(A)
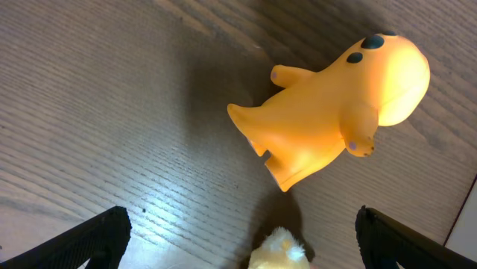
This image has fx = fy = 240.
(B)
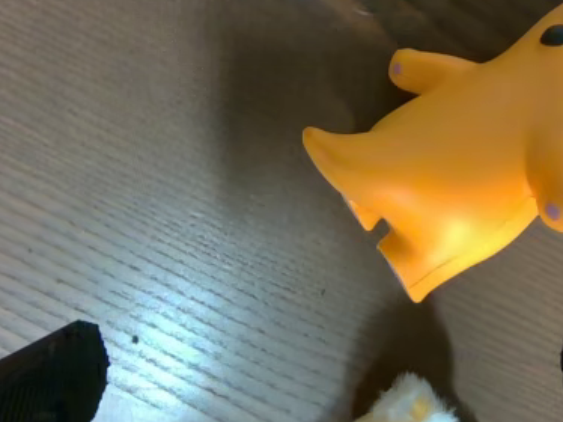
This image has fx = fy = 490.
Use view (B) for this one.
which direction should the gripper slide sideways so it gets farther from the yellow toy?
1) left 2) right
1)
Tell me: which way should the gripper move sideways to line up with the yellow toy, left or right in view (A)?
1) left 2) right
2)
